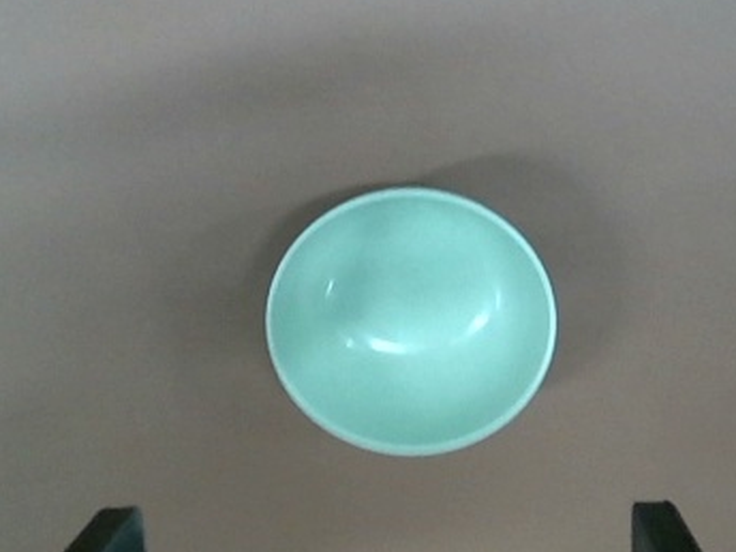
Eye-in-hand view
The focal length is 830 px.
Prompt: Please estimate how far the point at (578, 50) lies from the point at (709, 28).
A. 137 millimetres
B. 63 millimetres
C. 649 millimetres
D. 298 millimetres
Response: B.

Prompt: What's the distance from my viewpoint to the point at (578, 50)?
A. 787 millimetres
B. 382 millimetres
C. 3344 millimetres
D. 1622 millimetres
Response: B.

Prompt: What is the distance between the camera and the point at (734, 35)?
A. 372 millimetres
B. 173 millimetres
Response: A.

